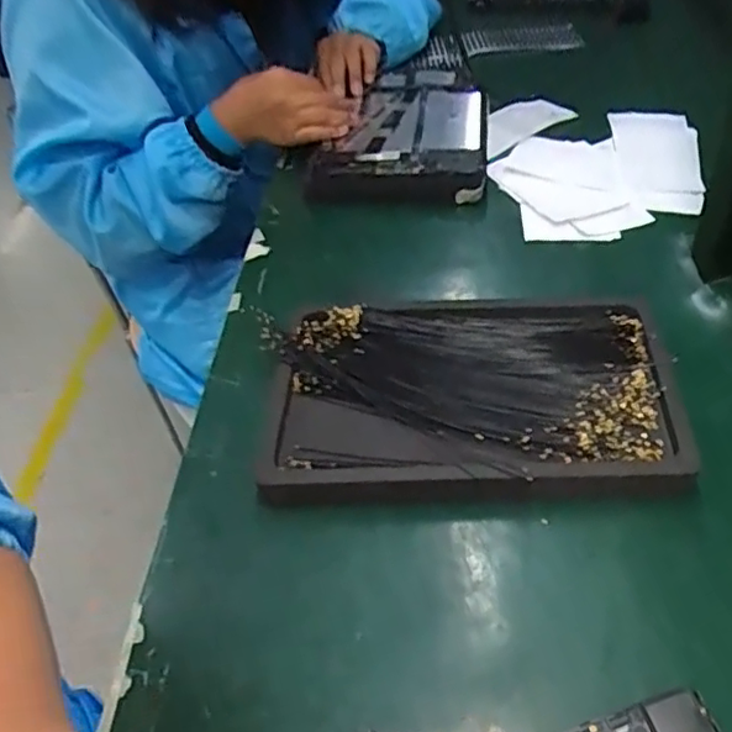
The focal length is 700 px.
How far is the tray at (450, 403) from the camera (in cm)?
43.9
